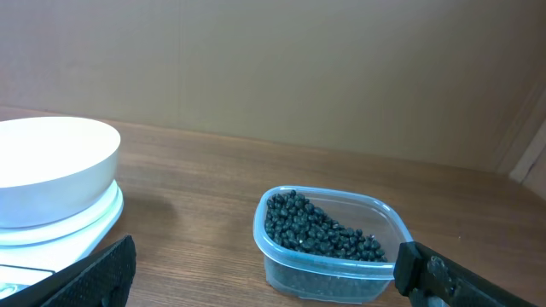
For the scale near column 40, row 248 to come early in a sideways sweep across the picture, which side should the sweep start on, right or left? left
With the gripper at the image centre, which of its sides is less likely to bump the scale near column 40, row 248, right or left? right
